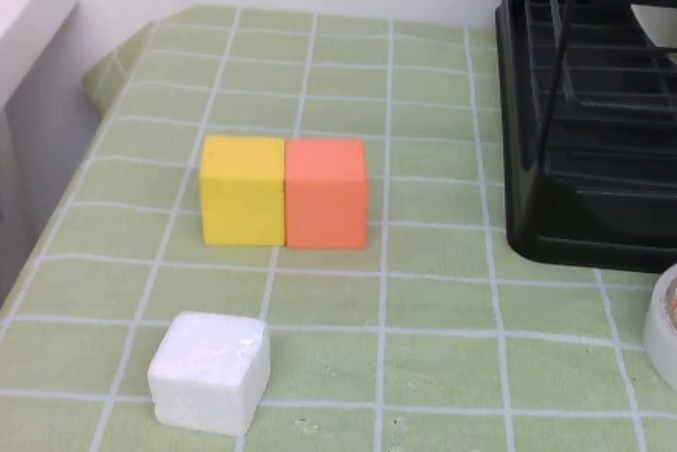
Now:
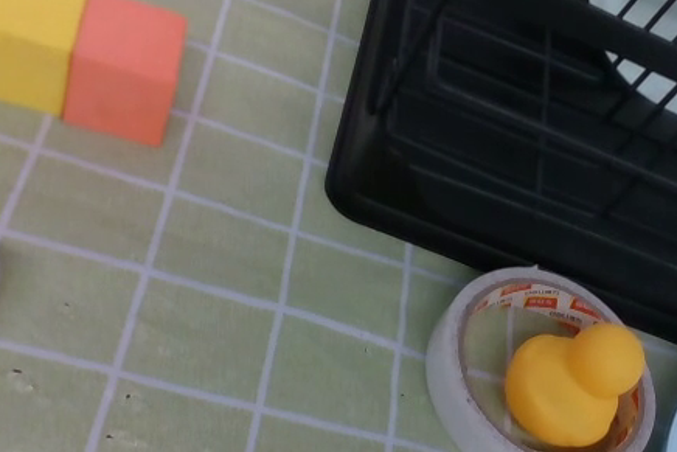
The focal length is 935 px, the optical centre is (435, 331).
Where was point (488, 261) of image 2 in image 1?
[674, 262]
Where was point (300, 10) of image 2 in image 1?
[447, 134]
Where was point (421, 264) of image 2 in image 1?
[613, 281]
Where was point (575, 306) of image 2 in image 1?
out of view
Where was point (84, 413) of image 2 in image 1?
[363, 440]
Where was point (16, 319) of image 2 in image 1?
[289, 384]
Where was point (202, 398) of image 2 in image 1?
[457, 412]
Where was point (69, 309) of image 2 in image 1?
[329, 370]
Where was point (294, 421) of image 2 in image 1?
[543, 416]
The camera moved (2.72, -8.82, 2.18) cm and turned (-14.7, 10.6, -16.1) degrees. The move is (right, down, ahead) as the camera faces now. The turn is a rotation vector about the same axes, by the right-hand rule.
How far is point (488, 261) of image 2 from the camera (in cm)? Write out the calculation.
In image 1: (674, 262)
Lens distortion: small
Without the rotation = (674, 262) rotated by (14.7, -10.6, 16.1) degrees = (548, 67)
Disparity in y = 67 - 261 = -194 px
Pixels from centre = 67 - 331 = -264 px
Depth = (focal length * move down - pixels from centre * move ahead) / disparity = (935 * (-8.82) - (-264) * 2.18) / (-194) = (-8246.7 - (-575.52)) / (-194) = -7671.18 / (-194) = 39.5 cm
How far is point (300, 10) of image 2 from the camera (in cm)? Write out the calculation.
In image 1: (447, 134)
Lens distortion: small
Without the rotation = (447, 134) rotated by (14.7, -10.6, 16.1) degrees = (363, -151)
Disparity in y = -151 - 10 = -161 px
Pixels from centre = -151 - 331 = -482 px
Depth = (focal length * move down - pixels from centre * move ahead) / disparity = (935 * (-8.82) - (-482) * 2.18) / (-161) = (-8246.7 - (-1050.76)) / (-161) = -7195.94 / (-161) = 44.7 cm
